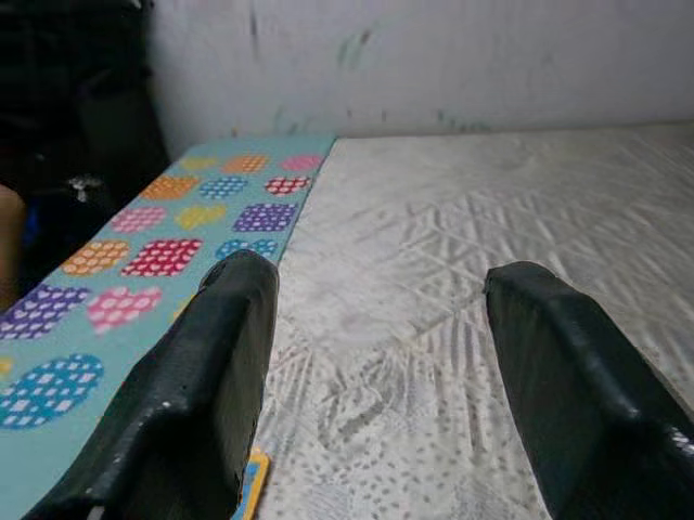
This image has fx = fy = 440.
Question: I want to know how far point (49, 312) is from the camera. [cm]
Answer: 78.8

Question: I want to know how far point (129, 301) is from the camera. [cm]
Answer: 80.0

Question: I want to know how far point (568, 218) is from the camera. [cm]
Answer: 93.0

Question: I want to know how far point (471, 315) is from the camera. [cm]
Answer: 69.6

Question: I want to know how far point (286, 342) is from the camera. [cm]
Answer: 68.2

